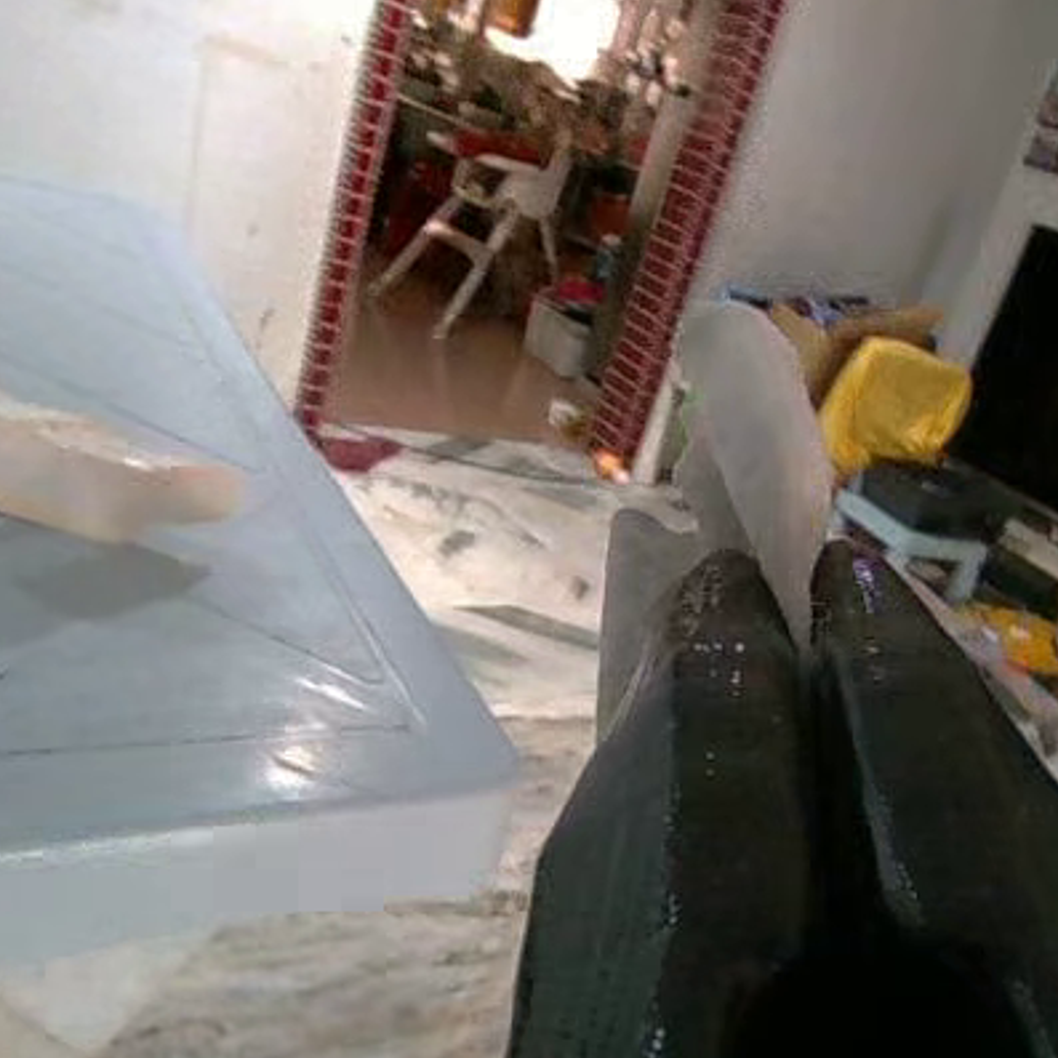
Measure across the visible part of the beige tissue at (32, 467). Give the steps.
Physical span ≈ 3.9 cm
Edge pixels: (12, 516), (57, 411)
Span in the image = √((57 − 12)² + (516 − 411)²) = 114 px
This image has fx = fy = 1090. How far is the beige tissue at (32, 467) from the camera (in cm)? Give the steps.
Distance = focal length × physical span ÷ span in the image = 1090 × 3.9 ÷ 114 = 37.3 cm
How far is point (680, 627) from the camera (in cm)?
7.4
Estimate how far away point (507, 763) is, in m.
0.33
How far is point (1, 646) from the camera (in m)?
0.30
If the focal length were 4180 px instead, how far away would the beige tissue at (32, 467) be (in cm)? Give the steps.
Distance = focal length × physical span ÷ span in the image = 4180 × 3.9 ÷ 114 = 143.0 cm
